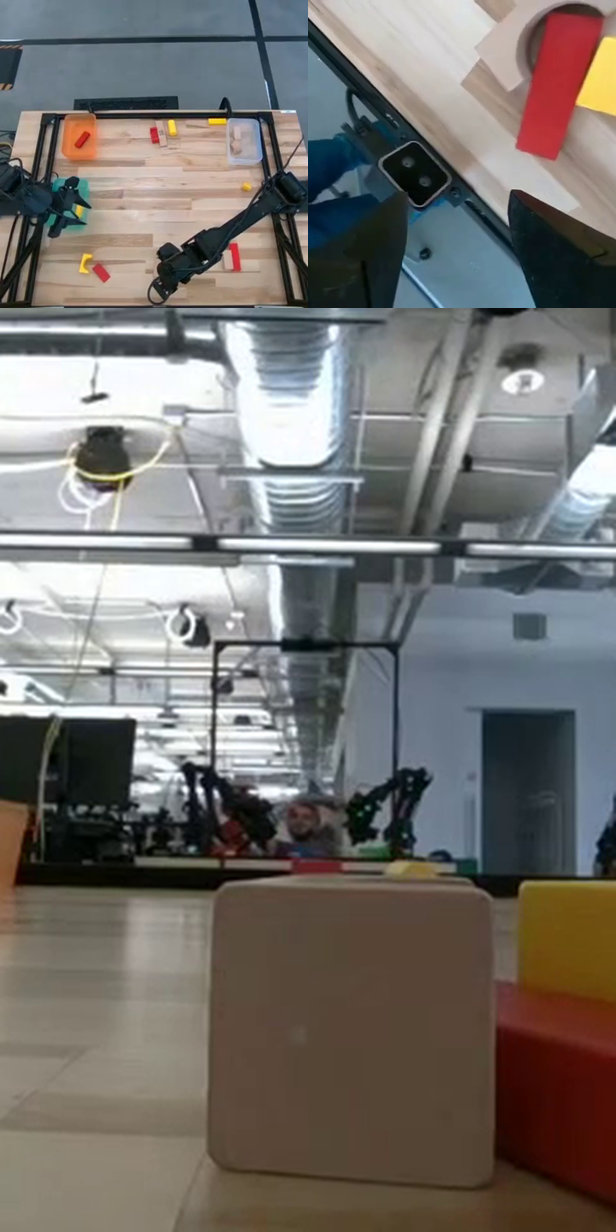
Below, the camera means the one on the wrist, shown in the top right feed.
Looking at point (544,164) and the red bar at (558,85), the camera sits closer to the red bar at (558,85).
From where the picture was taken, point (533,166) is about 19 cm away.
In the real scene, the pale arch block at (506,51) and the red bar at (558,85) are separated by 3 cm, point to point.
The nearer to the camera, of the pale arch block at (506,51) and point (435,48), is the pale arch block at (506,51).
